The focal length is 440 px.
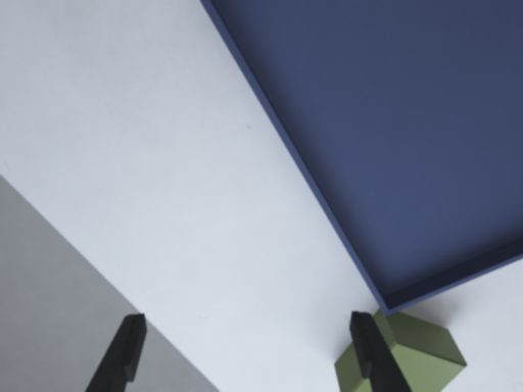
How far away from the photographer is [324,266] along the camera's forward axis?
0.559 feet

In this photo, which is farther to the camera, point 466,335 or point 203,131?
point 466,335

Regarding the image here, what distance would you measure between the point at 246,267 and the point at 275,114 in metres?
0.07

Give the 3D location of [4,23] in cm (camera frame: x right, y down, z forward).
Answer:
(-7.1, -4.8, 12.3)

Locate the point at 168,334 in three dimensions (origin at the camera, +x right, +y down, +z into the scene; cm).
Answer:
(-3.9, 5.8, 18.4)

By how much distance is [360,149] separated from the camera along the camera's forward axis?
14.3 centimetres

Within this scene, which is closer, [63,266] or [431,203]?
[431,203]

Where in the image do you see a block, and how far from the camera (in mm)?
(412, 352), 167 mm

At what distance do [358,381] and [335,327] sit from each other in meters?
0.02

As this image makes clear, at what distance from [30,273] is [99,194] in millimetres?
1112

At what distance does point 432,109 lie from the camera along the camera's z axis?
13.8 centimetres

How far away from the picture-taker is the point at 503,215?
0.520 feet

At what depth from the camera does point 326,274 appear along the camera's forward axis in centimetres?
17.3

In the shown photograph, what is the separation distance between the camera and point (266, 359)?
0.640 feet

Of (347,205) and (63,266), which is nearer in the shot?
(347,205)

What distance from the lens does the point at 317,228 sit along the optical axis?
6.36 inches

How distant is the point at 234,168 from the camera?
0.15 meters

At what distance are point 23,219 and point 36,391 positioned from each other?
2.038ft
